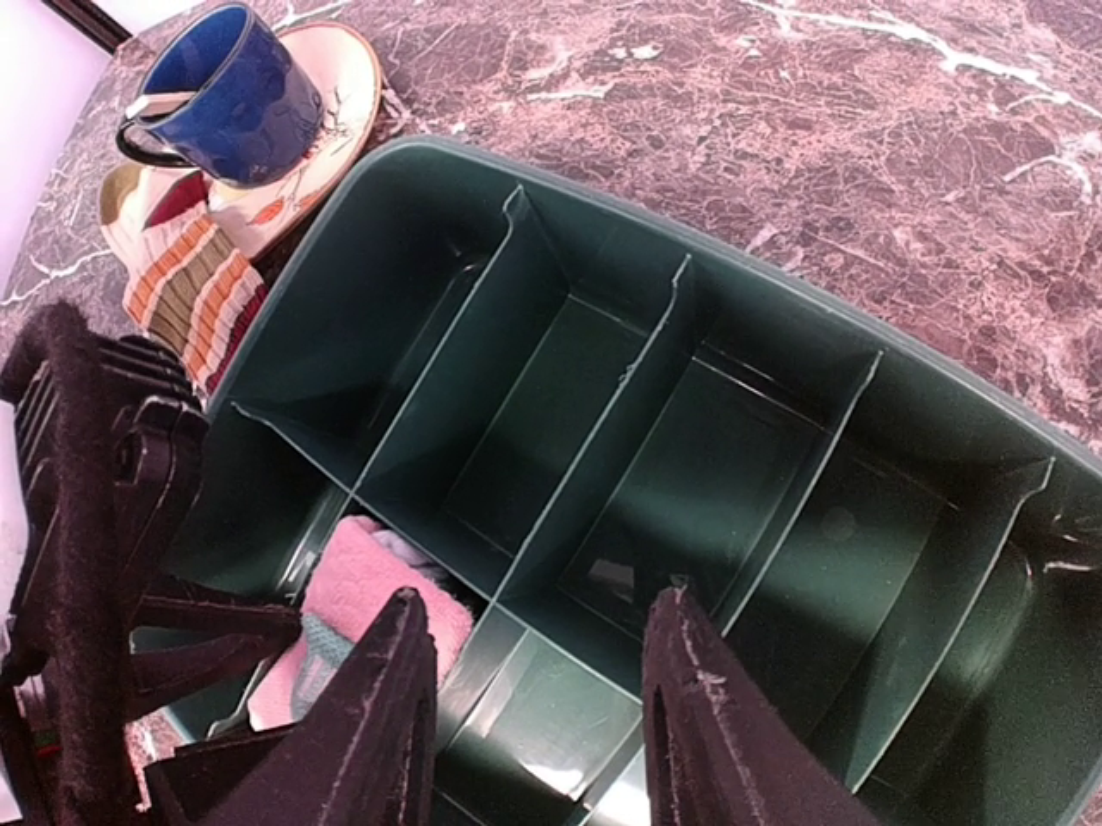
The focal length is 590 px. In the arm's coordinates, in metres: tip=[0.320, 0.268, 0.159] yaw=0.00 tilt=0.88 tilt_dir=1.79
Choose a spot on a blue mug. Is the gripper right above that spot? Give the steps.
Blue mug: at (250, 121)
Spot straight below the gripper: (642, 583)
Gap right in the picture: about -0.186 m
Gap up in the picture: about 0.228 m
Picture right, in the arm's axes = (cos(yaw), sin(yaw)) = (cos(0.00), sin(0.00)) = (1.000, 0.000)
Picture up, in the arm's axes = (-sin(yaw), cos(yaw)) = (0.000, 1.000)
Move = gap right * picture right + gap up * picture up = -0.186 * (1.000, 0.000) + 0.228 * (0.000, 1.000) = (-0.186, 0.228) m
Goal = tip + move = (0.320, 0.268) + (-0.186, 0.228) = (0.134, 0.496) m
Length of the move = sqrt((-0.186)^2 + 0.228^2) = 0.294 m
Lined up (within 0.02 m)? 0.294 >= 0.02, so no
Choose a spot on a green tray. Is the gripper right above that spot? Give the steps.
Green tray: at (582, 400)
Spot straight below the gripper: (642, 583)
Gap right in the picture: about -0.022 m
Gap up in the picture: about 0.074 m
Picture right, in the arm's axes = (cos(yaw), sin(yaw)) = (cos(0.00), sin(0.00)) = (1.000, 0.000)
Picture up, in the arm's axes = (-sin(yaw), cos(yaw)) = (0.000, 1.000)
Move = gap right * picture right + gap up * picture up = -0.022 * (1.000, 0.000) + 0.074 * (0.000, 1.000) = (-0.022, 0.074) m
Goal = tip + move = (0.320, 0.268) + (-0.022, 0.074) = (0.298, 0.342) m
Length of the move = sqrt((-0.022)^2 + 0.074^2) = 0.077 m
Lined up (within 0.02 m)? 0.077 >= 0.02, so no
